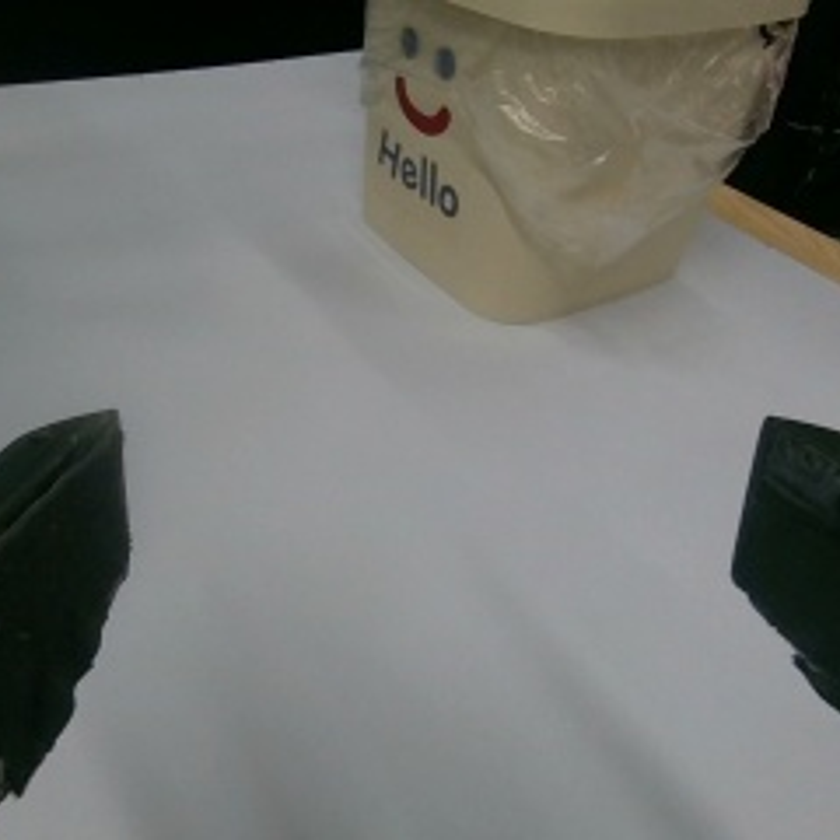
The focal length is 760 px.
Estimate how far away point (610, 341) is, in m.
0.37
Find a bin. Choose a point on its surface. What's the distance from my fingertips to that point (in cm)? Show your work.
Where the fingertips would meet: pixel (415, 463), depth ~ 11.2 cm
Bin: pixel (572, 113), depth ~ 29.9 cm
Ahead = object depth - fingertip depth = 29.9 - 11.2 = 18.7 cm
Right of the fingertips ~ 7.7 cm
Down from the fingertips ~ -12.7 cm
Straight-line distance = sqrt(ahead**2 + right**2 + down**2) = sqrt(18.7**2 + 7.7**2 + (-12.7)**2) = 23.9 cm
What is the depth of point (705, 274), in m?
0.42
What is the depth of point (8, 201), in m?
0.43
